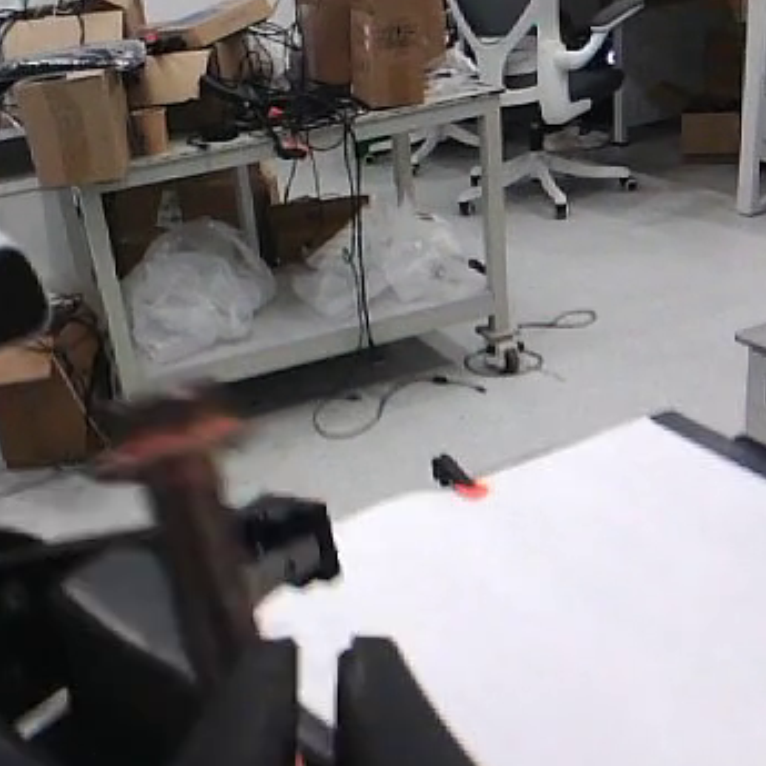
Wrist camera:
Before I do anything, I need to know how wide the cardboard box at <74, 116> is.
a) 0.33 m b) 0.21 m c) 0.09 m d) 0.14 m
b) 0.21 m

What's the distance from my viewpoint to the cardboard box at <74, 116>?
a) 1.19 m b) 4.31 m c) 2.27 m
c) 2.27 m

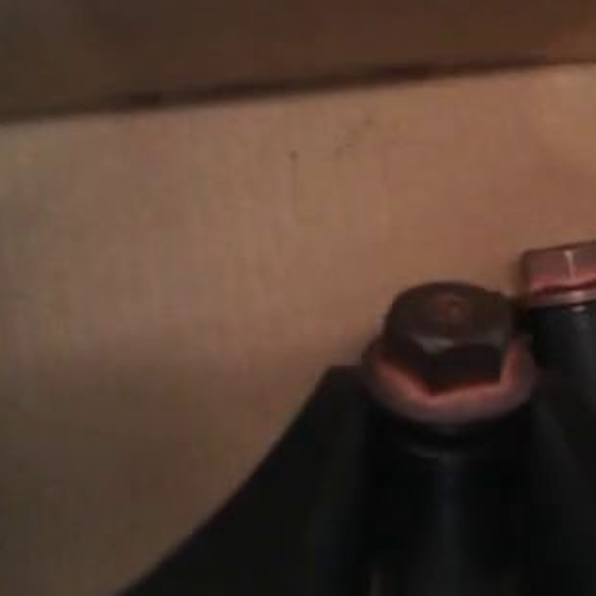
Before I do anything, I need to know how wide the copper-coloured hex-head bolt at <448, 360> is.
0.02 m

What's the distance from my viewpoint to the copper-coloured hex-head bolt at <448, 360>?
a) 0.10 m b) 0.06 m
a) 0.10 m

